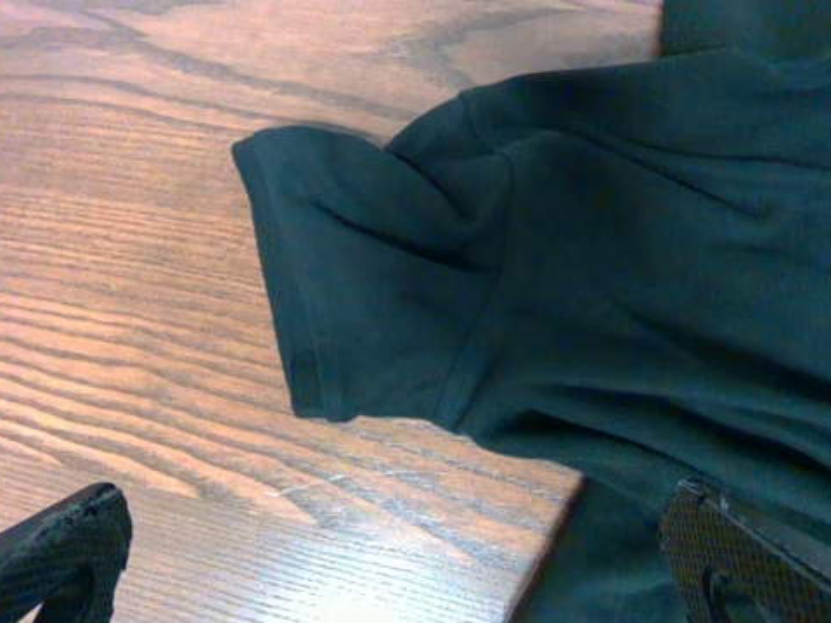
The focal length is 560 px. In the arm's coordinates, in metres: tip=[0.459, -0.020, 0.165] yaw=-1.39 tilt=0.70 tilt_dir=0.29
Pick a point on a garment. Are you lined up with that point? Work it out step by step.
Garment: at (613, 277)
Going straight down, the gripper lands at: (428, 471)
Gap right in the image: about 0.090 m
Gap up in the image: about 0.091 m
Image right, in the arm's axes = (cos(yaw), sin(yaw)) = (cos(-1.39), sin(-1.39)) = (0.180, -0.984)
Image up, in the arm's axes = (-sin(yaw), cos(yaw)) = (0.984, 0.180)
Move = gap right * image right + gap up * image up = 0.090 * (0.180, -0.984) + 0.091 * (0.984, 0.180) = (0.106, -0.072) m
Goal = tip + move = (0.459, -0.020) + (0.106, -0.072) = (0.565, -0.092) m
Distance to move = sqrt(0.106^2 + (-0.072)^2) = 0.128 m
Lined up (within 0.02 m)? 0.128 >= 0.02, so no
